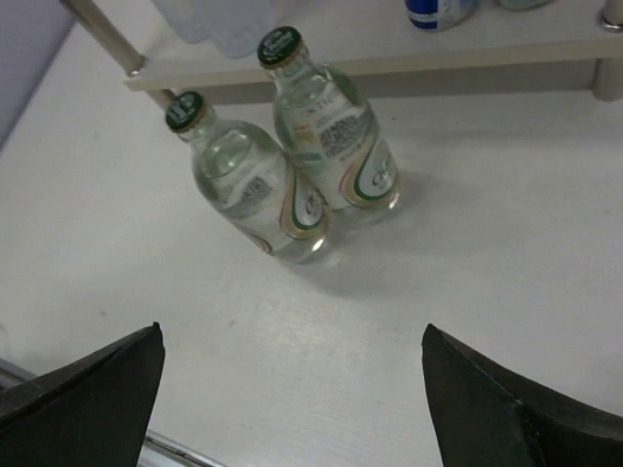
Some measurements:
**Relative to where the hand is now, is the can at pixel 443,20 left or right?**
Right

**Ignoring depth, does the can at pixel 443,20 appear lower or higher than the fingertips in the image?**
Higher

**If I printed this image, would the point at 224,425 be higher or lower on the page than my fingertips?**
Lower

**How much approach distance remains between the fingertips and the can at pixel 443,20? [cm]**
About 28.4 centimetres

